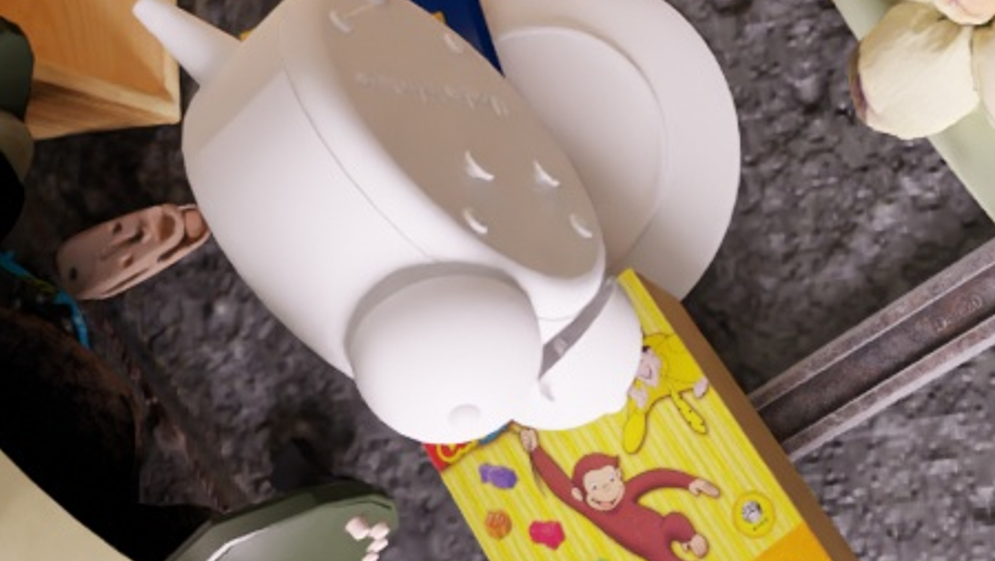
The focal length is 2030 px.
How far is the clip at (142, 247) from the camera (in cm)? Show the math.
Opposite edges: (59, 279), (206, 221)
Actual size ≈ 5.7 cm
Size in the image = √((206 − 59)² + (279 − 221)²) = 158 px
Depth = focal length × actual size / size in the image = 2030 × 5.7 / 158 = 73.2 cm
